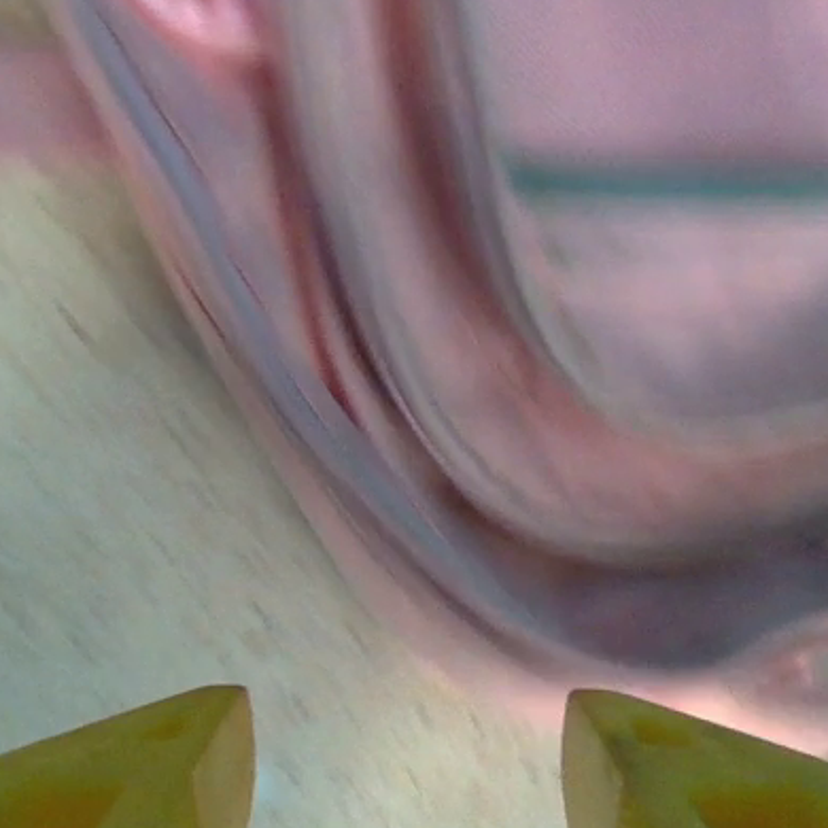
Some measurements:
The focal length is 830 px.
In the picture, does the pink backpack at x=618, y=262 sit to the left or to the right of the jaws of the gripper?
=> right
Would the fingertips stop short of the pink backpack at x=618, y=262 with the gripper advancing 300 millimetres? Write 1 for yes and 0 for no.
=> 0
